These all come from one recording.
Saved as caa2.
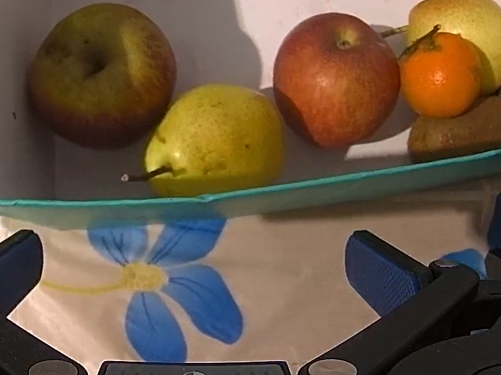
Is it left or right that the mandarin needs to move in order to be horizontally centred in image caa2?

left

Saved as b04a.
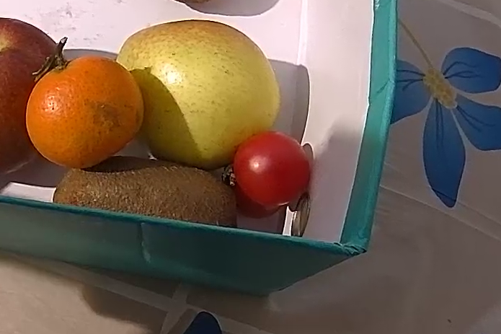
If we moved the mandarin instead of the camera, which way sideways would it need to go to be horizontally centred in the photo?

right

